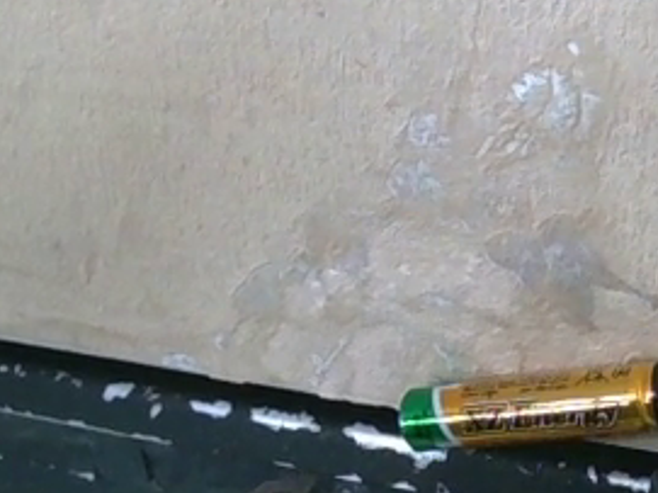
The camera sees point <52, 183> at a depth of 20 cm.
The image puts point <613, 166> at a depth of 15 cm.
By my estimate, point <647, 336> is 15 cm from the camera.
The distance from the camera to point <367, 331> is 17 cm.
